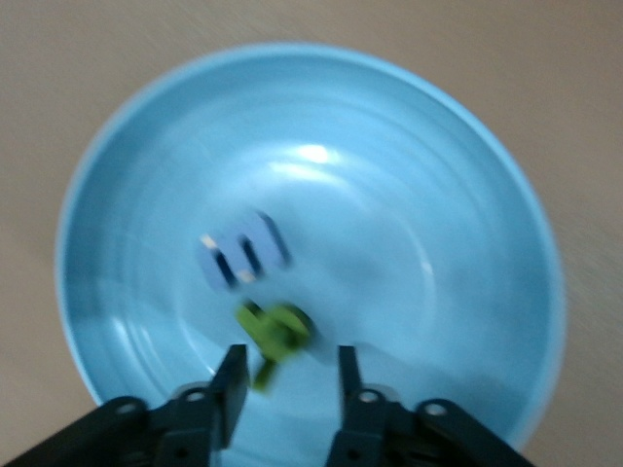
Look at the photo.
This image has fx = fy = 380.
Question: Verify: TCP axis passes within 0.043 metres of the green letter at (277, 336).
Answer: yes

